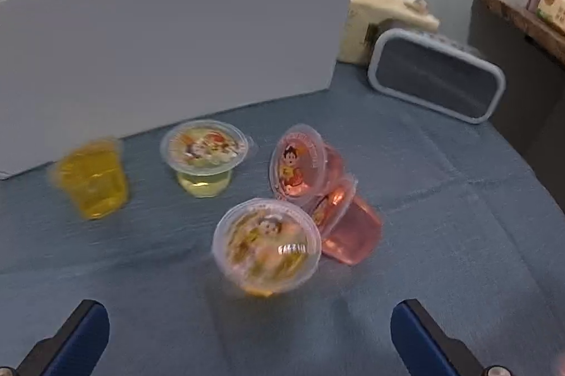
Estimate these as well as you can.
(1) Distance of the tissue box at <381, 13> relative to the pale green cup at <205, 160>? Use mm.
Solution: Close to 254 mm.
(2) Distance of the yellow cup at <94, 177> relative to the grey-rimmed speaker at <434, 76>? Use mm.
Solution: Close to 298 mm.
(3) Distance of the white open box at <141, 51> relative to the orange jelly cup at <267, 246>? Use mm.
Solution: Close to 139 mm.
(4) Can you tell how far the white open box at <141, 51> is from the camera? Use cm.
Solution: 18.8 cm or so.
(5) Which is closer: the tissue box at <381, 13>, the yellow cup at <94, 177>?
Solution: the yellow cup
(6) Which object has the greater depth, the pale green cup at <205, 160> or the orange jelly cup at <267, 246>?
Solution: The pale green cup lies farther out.
